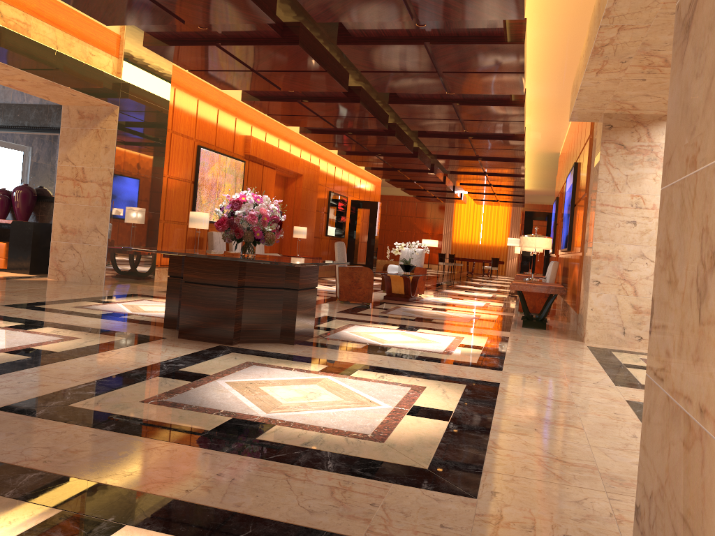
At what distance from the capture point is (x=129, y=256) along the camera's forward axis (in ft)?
32.8

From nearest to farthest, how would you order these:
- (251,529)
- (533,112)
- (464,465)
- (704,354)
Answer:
(704,354) < (251,529) < (464,465) < (533,112)

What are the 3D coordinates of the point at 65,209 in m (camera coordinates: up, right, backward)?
(0.52, -4.56, -9.65)

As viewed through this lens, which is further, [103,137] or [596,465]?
[103,137]

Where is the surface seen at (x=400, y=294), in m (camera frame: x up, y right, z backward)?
(-0.93, 0.77, -11.12)

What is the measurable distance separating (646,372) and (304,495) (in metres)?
1.27

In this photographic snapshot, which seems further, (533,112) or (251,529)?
(533,112)

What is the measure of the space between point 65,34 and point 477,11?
570cm

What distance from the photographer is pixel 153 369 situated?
4.09 meters

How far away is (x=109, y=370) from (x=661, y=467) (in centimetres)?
331

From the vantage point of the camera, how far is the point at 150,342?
5054 millimetres

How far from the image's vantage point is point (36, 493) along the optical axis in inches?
82.7

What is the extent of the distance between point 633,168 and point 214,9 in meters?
5.05

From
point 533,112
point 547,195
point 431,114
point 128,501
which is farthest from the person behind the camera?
point 547,195

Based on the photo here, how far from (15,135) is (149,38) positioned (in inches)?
187

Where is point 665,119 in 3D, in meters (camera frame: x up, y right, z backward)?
(1.43, 3.57, -7.16)

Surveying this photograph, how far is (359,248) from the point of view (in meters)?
24.0

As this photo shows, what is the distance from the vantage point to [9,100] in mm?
11309

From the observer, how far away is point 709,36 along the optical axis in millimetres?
1565

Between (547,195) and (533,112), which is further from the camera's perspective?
(547,195)

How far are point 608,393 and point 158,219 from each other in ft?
27.0

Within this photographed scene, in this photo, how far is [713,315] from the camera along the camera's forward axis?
1351 millimetres

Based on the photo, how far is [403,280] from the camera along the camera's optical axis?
1094cm
